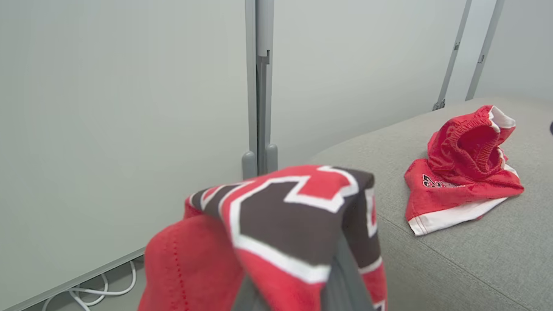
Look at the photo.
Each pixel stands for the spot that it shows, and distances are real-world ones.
For the log: distance between point (163, 116) and point (441, 233)? No need to be exact.

561 millimeters.

Which one is less deep in the scene, point (238, 55) or point (441, 233)?

Point (441, 233).

how much farther is point (539, 0) compared to point (493, 288)
No need to be exact.

679 millimeters.

What's the as-the-crow-flies distance from point (79, 192) to point (493, 288)? No need to be exact.

697 millimeters.

Estimate the camera's range to point (163, 116). No need to be exact.

642 millimeters.

Point (79, 192) — depth? No need to be exact.

596 millimeters.

What is the depth value of point (423, 131)? No need to be exact.

650 millimeters.

In the actual world, point (539, 0) is how far from point (423, 131)? No need to be exact.

893 millimeters.

